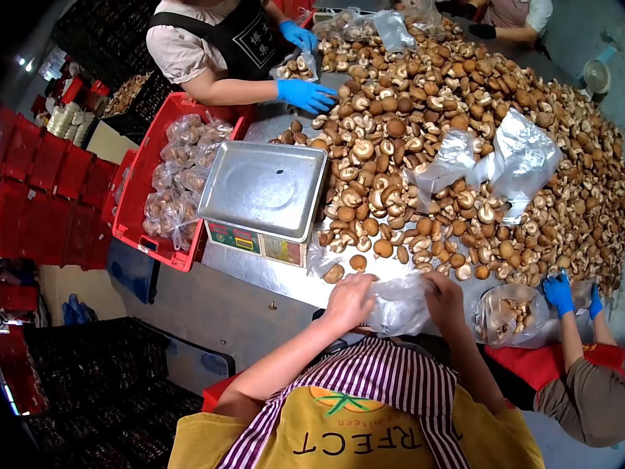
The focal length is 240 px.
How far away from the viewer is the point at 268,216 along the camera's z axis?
0.609m

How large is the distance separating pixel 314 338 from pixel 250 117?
738mm

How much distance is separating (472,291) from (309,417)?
1.939 feet

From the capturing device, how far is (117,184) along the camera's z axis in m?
1.505

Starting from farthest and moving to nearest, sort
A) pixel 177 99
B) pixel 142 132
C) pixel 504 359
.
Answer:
1. pixel 142 132
2. pixel 177 99
3. pixel 504 359

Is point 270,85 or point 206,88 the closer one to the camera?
point 206,88

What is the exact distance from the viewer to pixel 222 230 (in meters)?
0.698

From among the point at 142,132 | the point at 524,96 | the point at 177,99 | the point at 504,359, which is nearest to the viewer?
the point at 524,96

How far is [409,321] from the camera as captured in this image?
1.548 ft

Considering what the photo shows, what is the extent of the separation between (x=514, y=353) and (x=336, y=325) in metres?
0.730

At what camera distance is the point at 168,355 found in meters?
1.440

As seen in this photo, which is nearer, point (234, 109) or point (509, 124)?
point (509, 124)

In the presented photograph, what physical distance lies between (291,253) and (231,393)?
15.28 inches

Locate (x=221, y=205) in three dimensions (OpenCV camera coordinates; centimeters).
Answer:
(-25.9, -8.1, 64.2)

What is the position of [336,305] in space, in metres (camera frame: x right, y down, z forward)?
(0.045, 0.138, 0.453)

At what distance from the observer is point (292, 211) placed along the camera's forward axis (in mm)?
601

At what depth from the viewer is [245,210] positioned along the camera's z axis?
2.042 ft

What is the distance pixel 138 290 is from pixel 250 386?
196.0 cm

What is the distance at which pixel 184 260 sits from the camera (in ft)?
2.295

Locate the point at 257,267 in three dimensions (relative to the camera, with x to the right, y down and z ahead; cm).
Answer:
(-16.6, 9.9, 71.1)

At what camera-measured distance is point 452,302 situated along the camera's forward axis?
1.176 ft

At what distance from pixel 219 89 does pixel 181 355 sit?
1726mm

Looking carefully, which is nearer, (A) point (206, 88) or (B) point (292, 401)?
(B) point (292, 401)
